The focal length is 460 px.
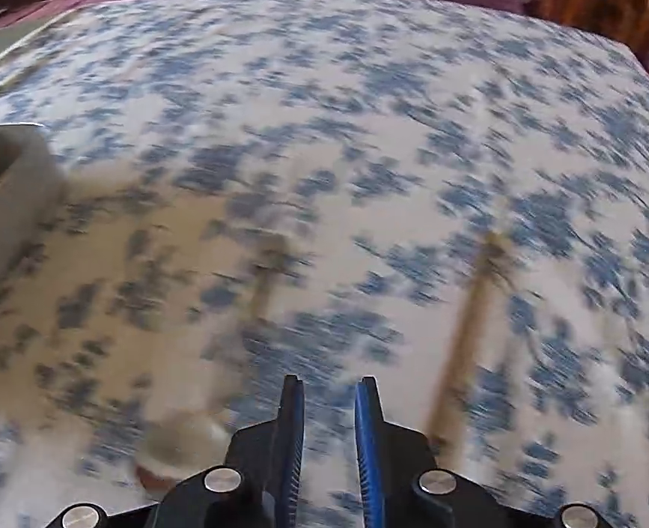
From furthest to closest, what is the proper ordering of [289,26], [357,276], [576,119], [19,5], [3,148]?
1. [19,5]
2. [289,26]
3. [576,119]
4. [3,148]
5. [357,276]

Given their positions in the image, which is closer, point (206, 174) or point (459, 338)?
point (459, 338)

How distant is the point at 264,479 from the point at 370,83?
38.7cm

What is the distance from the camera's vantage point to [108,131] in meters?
0.371

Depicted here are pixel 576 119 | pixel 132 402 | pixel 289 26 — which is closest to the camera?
pixel 132 402

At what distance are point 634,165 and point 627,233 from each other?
9.8cm

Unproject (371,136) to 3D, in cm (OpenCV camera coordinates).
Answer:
(3.6, -9.7, 34.3)

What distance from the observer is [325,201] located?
0.967 ft

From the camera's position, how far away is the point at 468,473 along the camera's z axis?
17.8 cm

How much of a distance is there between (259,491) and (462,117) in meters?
0.353

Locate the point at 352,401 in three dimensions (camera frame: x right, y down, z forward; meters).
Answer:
(0.013, 0.063, 0.205)

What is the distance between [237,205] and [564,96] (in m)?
0.341

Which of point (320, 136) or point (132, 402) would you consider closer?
point (132, 402)

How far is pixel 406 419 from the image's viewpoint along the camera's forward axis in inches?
7.77

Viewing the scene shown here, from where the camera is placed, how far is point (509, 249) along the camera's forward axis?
0.861 ft

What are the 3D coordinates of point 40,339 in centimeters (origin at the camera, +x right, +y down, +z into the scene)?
(-16.5, 4.2, 22.9)

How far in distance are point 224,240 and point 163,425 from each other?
0.391ft

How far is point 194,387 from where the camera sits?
211 mm

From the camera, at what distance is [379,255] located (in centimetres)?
26.2

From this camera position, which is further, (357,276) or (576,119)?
(576,119)

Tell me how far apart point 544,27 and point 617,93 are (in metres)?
0.194

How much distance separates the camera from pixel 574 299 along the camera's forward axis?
237 mm

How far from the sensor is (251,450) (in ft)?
0.287
